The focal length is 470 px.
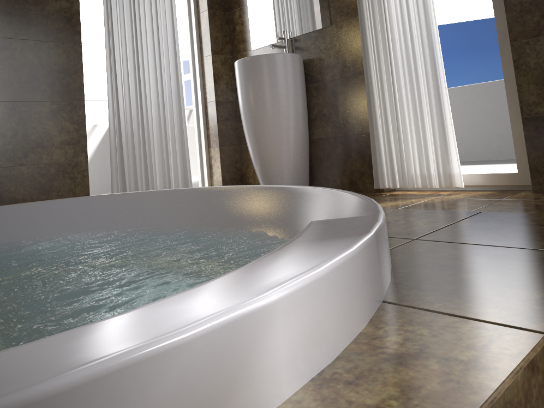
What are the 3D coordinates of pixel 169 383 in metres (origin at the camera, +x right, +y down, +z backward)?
(-0.07, 0.12, -0.36)

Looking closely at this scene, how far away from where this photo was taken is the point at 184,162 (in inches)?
128

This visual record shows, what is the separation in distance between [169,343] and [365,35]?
8.54 ft

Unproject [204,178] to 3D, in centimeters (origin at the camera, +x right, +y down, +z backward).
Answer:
(-52, -20, -368)

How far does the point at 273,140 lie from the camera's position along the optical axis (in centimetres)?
289

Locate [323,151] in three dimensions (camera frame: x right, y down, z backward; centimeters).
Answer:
(34, -34, -309)

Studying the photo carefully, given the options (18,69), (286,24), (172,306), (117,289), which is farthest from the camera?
(286,24)

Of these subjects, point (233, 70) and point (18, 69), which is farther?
point (233, 70)

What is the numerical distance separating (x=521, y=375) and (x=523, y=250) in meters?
0.43

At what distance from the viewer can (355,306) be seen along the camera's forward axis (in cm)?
56

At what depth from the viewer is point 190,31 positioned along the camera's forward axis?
355cm

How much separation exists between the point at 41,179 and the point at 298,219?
1944 millimetres

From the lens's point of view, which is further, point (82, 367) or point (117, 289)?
point (117, 289)

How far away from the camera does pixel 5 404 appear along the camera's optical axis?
0.29 meters

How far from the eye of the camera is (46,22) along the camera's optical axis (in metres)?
2.63

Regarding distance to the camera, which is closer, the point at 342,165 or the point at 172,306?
the point at 172,306

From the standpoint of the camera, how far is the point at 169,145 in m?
3.21

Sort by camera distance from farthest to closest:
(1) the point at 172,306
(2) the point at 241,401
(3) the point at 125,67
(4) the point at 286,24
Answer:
(4) the point at 286,24
(3) the point at 125,67
(1) the point at 172,306
(2) the point at 241,401

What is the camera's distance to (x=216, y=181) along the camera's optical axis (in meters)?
3.63

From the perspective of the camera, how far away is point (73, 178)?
2821 mm

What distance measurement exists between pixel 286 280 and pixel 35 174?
8.47 feet

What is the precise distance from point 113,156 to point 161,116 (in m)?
0.44

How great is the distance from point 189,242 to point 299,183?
1.70 meters
